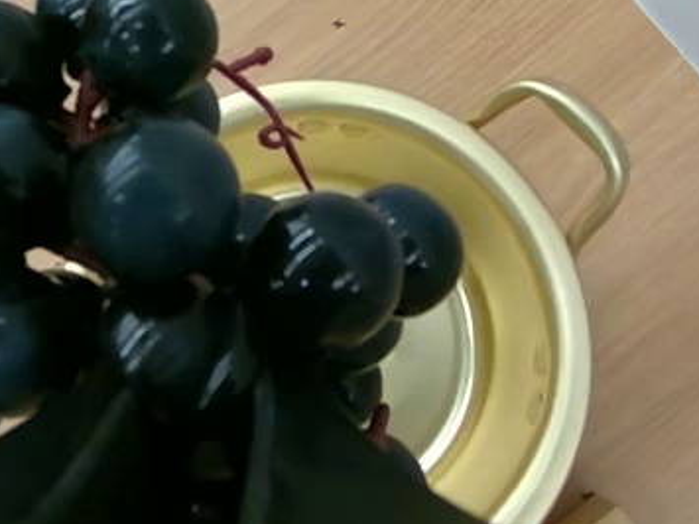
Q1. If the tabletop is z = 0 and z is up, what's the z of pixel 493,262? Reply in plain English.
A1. Its height is 0.067 m.

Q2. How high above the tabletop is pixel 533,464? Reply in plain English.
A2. Its height is 0.074 m.

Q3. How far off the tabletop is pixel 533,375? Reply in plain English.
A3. Its height is 0.071 m.

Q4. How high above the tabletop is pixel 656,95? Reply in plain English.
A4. It's 0.000 m up.

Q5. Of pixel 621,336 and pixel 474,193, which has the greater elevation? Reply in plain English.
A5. It's pixel 474,193.

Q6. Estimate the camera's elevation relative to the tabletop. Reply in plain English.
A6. The camera is at 0.311 m.

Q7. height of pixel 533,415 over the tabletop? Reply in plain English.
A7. Its height is 0.071 m.

